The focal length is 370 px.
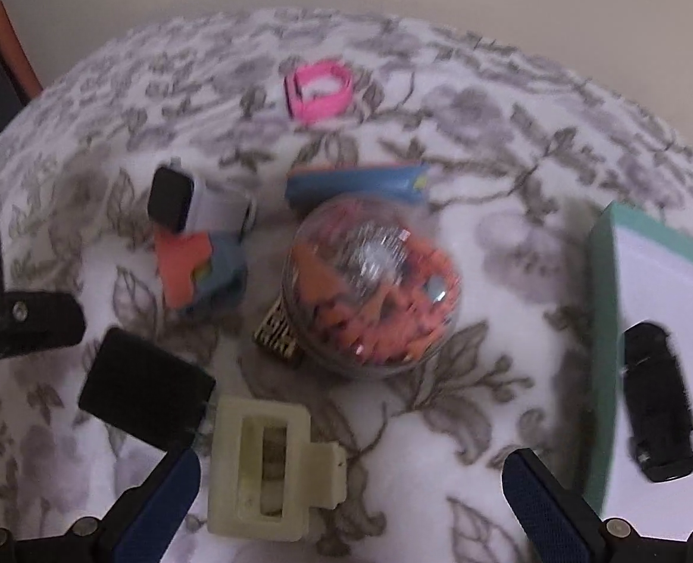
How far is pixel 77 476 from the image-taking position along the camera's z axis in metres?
0.130

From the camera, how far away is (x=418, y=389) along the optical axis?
0.483 feet

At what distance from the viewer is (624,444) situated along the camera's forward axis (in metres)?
0.122

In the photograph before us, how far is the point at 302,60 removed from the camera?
299 mm

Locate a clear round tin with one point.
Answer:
(371, 297)

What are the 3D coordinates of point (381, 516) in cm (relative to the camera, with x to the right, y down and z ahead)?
(1.4, 9.1, 12.2)

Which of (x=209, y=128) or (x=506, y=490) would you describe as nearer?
(x=506, y=490)

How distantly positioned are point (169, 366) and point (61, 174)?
27.0 centimetres

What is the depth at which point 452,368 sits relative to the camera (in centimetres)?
15.1

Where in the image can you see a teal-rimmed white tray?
(603,351)

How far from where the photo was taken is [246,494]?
109 millimetres

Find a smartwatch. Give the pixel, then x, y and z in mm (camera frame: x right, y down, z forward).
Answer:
(175, 199), at (-82, -42, 161)

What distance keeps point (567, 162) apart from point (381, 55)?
0.192 meters

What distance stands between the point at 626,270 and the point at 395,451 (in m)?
0.167

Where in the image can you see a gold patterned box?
(276, 333)

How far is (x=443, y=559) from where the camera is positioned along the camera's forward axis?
0.110 metres

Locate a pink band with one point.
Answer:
(318, 89)

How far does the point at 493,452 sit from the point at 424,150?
177 millimetres

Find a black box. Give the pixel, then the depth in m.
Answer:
(145, 386), 0.128 m

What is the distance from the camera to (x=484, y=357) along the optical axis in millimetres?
152

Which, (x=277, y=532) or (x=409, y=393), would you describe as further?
(x=409, y=393)

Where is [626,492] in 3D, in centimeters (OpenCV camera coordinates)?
(13.1, 9.0, 11.1)

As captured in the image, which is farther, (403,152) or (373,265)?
(403,152)
